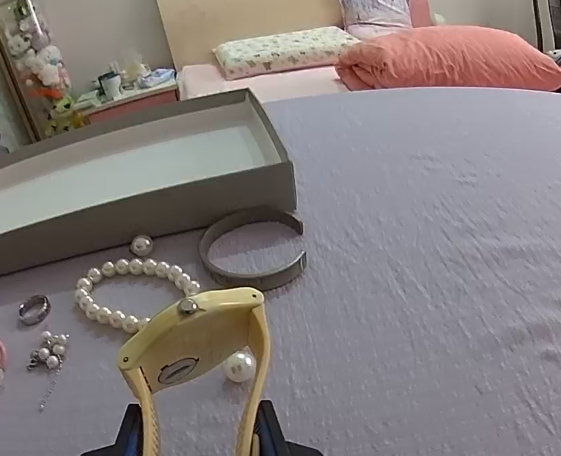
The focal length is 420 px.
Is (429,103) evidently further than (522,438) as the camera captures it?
Yes

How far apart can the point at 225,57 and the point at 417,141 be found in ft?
5.410

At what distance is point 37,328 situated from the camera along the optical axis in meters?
0.206

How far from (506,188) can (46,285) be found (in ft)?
1.088

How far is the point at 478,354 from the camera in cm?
16.7

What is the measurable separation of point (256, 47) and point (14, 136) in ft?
4.248

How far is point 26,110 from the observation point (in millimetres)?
1971

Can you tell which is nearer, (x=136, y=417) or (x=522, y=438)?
(x=136, y=417)

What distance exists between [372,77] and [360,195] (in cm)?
119.4

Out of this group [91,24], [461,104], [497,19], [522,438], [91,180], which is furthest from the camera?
[497,19]

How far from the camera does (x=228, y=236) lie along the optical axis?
0.257 metres

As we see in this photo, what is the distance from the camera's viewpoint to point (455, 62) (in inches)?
43.74

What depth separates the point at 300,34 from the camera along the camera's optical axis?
195.8 cm

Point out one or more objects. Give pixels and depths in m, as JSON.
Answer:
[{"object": "yellow wristwatch", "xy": [195, 345], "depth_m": 0.111}]

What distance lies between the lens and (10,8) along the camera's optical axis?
62.89 inches

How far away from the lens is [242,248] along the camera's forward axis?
24.6 cm

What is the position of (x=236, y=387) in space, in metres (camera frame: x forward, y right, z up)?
(0.165, -0.018, -0.066)

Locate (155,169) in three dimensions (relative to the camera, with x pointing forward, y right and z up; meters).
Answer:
(0.356, -0.108, 0.054)
